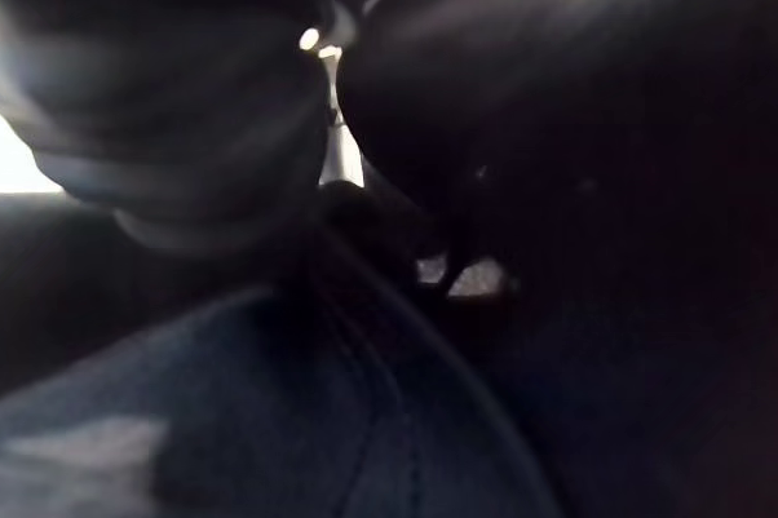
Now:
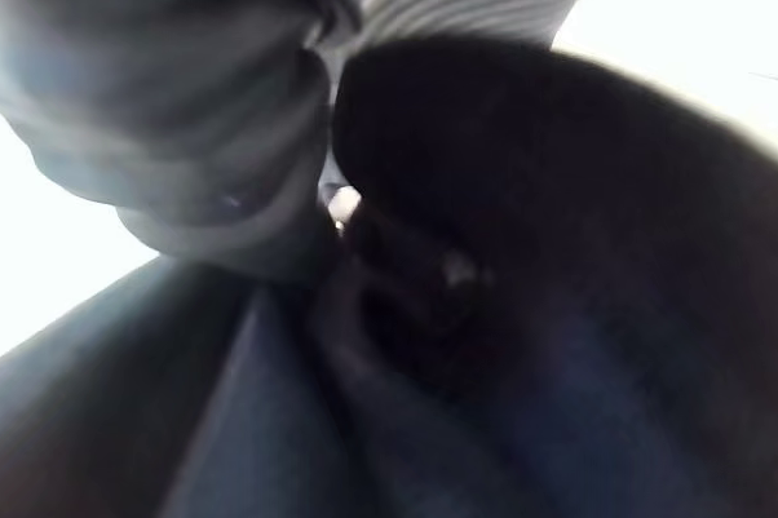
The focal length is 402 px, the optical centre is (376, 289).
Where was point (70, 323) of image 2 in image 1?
moved
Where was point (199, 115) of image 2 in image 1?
moved
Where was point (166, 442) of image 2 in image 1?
on the gripper
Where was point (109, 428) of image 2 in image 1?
on the gripper
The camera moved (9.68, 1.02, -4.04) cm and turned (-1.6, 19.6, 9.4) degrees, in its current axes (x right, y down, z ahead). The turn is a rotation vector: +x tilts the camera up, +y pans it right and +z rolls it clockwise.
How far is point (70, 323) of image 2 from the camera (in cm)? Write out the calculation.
Match in image 1: it moved, so can't triangulate
Estimated depth ≈ 7.8 cm
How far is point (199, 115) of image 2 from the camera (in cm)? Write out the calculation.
Match in image 1: it moved, so can't triangulate
Estimated depth ≈ 7.3 cm
